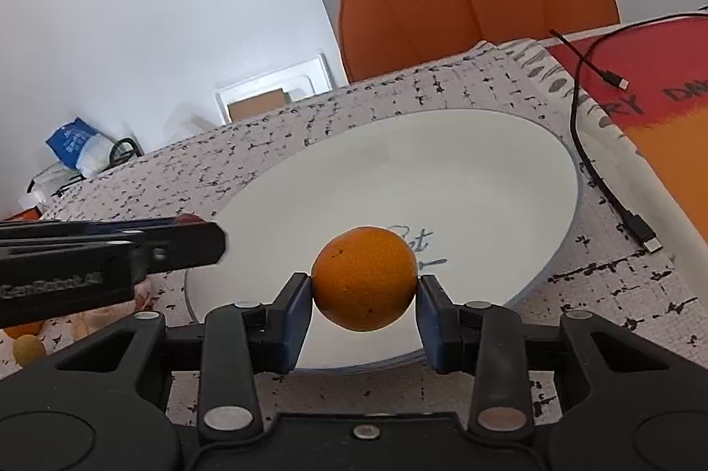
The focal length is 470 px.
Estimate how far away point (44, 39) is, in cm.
171.5
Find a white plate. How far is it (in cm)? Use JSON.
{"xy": [479, 190], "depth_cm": 26.4}
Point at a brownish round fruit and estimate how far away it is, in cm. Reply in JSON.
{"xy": [365, 272], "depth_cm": 13.6}
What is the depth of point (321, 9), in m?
1.682
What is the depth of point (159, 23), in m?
1.711
